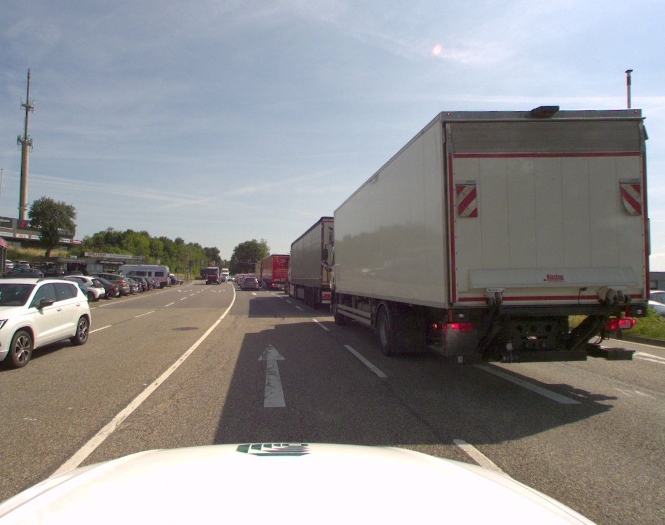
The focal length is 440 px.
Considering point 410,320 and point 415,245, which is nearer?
point 415,245

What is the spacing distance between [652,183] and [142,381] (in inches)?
291

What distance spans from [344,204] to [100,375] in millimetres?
7900

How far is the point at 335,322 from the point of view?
15216mm

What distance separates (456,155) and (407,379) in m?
3.19

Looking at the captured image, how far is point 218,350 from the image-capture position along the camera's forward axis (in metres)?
8.96

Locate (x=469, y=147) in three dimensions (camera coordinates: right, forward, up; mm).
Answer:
(1570, 5585, 1343)

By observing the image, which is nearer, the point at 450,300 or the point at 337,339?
the point at 450,300

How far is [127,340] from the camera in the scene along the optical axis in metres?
10.3

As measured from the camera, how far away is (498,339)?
6644mm

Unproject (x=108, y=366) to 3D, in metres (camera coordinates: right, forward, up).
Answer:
(-3.92, 7.12, -1.80)

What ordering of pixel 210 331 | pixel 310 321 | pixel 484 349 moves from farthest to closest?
pixel 310 321, pixel 210 331, pixel 484 349

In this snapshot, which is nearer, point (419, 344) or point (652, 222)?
point (652, 222)

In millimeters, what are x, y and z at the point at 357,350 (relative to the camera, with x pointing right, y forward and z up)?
(468, 9363, -1823)

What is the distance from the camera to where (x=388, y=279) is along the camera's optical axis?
8.34m

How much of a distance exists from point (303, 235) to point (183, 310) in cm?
849

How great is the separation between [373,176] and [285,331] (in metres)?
5.36

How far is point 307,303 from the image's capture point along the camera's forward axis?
23995mm

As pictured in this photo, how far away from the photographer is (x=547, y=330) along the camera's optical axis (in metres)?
6.52

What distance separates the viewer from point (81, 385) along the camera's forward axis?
5.74m

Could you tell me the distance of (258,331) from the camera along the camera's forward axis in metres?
12.4

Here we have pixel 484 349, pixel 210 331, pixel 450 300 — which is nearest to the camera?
pixel 450 300

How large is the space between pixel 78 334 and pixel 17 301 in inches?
62.3
